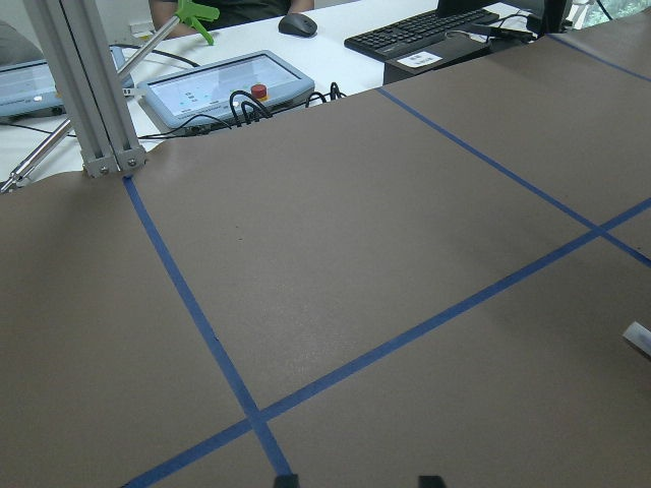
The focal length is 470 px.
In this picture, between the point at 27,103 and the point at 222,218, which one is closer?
the point at 222,218

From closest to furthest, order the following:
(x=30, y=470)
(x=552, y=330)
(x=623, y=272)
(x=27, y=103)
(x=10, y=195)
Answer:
1. (x=30, y=470)
2. (x=552, y=330)
3. (x=623, y=272)
4. (x=10, y=195)
5. (x=27, y=103)

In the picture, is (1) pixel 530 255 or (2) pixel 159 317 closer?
(2) pixel 159 317

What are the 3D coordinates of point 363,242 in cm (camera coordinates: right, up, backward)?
(3.9, 0.4, -48.1)

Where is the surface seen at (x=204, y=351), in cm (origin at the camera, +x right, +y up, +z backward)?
(-9.8, -8.6, -38.5)

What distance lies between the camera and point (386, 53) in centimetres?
106.3

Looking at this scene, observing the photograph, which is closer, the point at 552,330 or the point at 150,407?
the point at 150,407

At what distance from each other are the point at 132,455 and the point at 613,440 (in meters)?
0.336

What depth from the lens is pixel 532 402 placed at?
352mm

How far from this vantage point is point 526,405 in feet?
1.152

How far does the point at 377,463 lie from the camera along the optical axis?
0.320m

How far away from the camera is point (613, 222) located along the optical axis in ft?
1.650

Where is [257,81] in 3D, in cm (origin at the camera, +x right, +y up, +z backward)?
(-13.4, 32.6, -93.6)

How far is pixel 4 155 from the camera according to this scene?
79.5cm

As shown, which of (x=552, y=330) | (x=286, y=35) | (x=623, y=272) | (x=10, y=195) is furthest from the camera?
(x=286, y=35)

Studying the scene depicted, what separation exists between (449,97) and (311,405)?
21.10 inches

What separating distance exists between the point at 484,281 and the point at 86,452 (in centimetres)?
35.2

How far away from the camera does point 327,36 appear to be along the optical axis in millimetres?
1187

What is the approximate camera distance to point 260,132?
0.639 metres

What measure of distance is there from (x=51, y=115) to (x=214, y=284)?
674 millimetres

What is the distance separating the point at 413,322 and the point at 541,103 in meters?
0.471

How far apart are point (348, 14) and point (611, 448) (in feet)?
4.121

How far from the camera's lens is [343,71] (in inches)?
40.39
